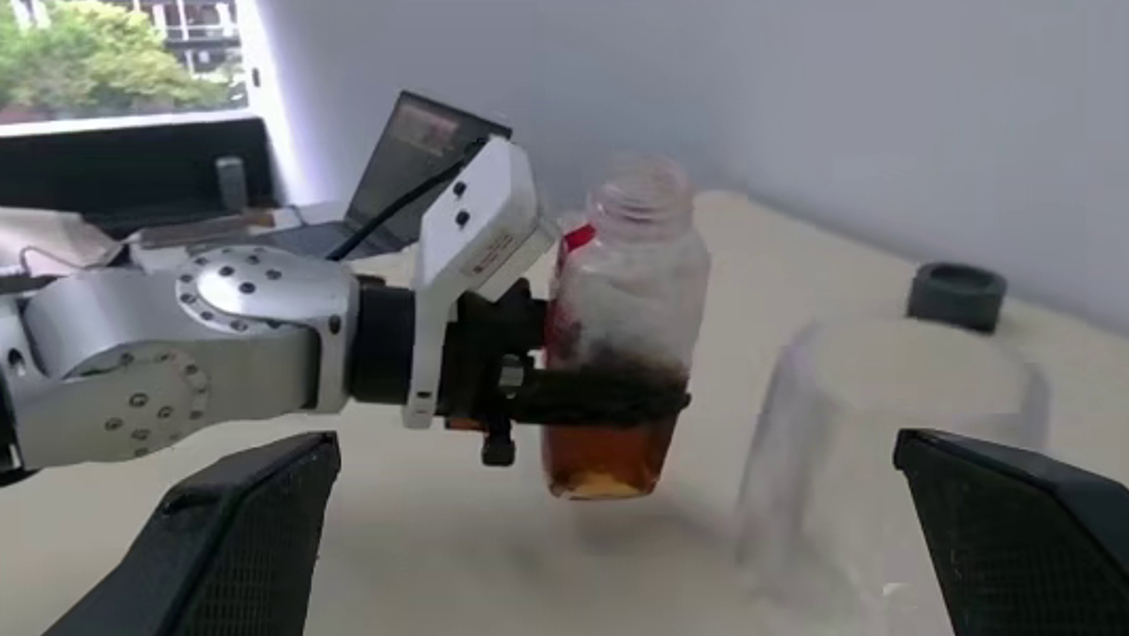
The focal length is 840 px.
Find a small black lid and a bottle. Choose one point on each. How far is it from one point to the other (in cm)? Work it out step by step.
Small black lid: pixel (952, 293), depth ≈ 60.7 cm
Bottle: pixel (632, 278), depth ≈ 32.6 cm
Gap across the image ≈ 26.9 cm
Depth gap = 60.7 − 32.6 = 28.1 cm
Straight-line distance = √(gap across the image² + depth gap²) = √(26.9² + 28.1²) = 38.9 cm
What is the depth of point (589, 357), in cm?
34.5
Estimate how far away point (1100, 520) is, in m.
0.072
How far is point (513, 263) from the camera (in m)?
0.329
